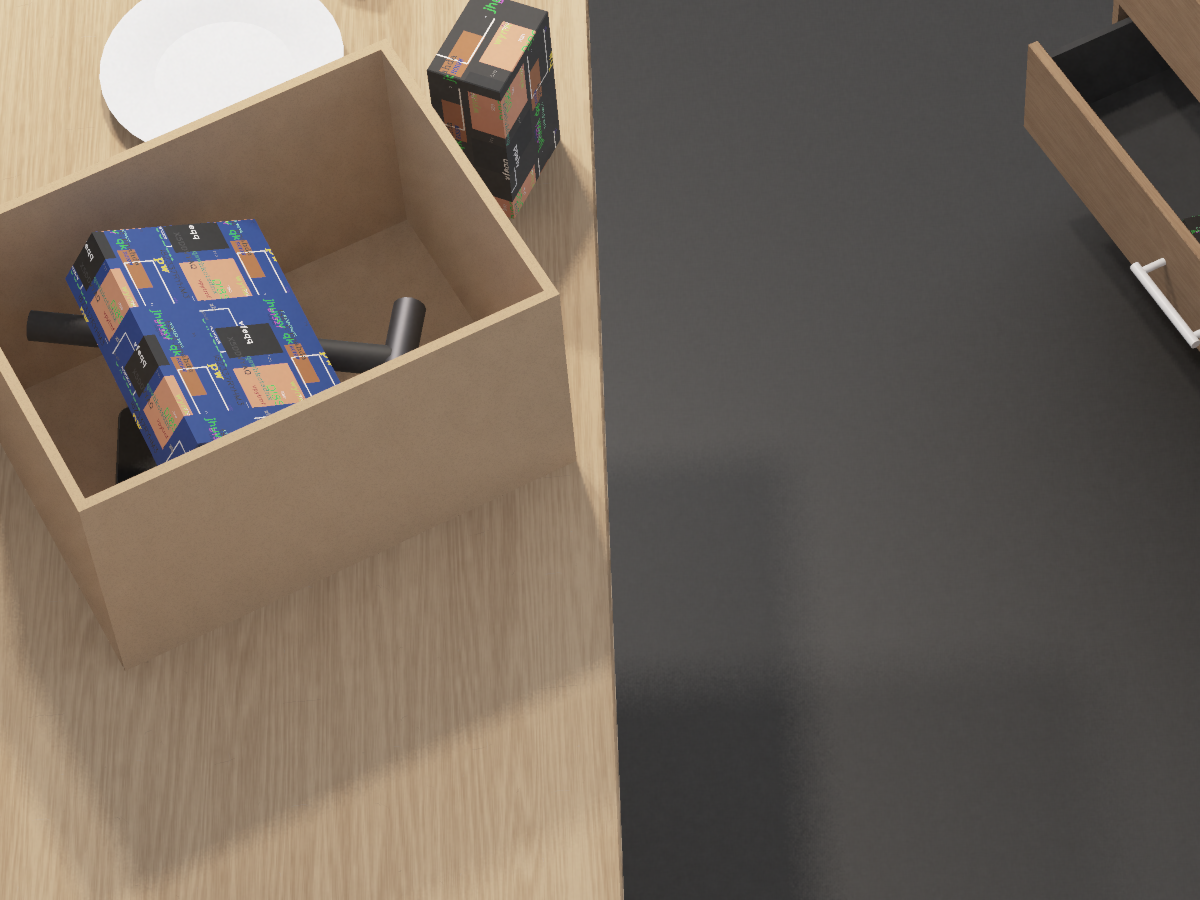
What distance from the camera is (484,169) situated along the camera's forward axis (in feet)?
10.52

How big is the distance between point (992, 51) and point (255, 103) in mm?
1647

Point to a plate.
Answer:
(208, 57)

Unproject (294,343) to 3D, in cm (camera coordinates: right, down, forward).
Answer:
(-23.8, -8.3, 298.9)

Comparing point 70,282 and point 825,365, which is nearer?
point 70,282

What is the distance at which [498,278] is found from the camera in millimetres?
3039

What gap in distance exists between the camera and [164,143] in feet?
9.94

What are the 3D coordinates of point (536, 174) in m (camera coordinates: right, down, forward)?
(-0.054, -0.234, 3.263)

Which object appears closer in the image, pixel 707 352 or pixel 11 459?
pixel 11 459

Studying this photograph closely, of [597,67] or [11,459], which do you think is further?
[597,67]

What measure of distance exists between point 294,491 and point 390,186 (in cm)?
37.1

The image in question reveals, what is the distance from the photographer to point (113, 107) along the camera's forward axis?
331.8 centimetres

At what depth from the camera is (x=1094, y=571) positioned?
4080 mm

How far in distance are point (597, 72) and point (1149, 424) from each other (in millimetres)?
805

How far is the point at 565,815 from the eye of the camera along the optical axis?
2.91m

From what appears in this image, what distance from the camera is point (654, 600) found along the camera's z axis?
4.09 m

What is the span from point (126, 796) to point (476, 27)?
27.52 inches

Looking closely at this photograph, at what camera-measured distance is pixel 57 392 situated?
316.3 centimetres
